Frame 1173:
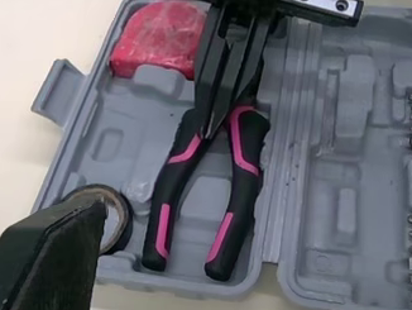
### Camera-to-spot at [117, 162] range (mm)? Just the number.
278

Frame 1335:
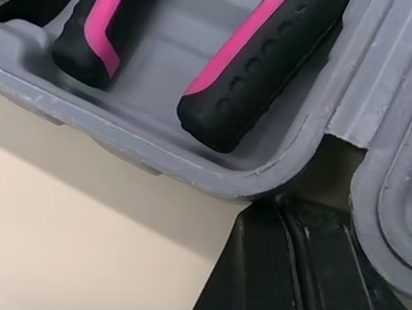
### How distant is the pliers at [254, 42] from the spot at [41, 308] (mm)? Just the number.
70

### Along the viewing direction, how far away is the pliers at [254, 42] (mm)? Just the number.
90

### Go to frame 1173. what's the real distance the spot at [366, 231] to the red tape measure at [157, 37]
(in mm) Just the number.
171

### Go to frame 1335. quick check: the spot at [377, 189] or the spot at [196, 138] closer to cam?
spot at [377, 189]

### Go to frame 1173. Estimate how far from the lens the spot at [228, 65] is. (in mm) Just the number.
262

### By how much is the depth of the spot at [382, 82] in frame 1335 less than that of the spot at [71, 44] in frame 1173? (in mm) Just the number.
269

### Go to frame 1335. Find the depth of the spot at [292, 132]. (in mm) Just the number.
86

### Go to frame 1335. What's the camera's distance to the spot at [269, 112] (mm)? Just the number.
98

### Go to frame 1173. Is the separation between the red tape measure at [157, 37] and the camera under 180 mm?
no

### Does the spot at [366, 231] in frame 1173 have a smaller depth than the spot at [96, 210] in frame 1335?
no

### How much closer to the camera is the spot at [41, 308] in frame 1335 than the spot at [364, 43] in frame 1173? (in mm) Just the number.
206

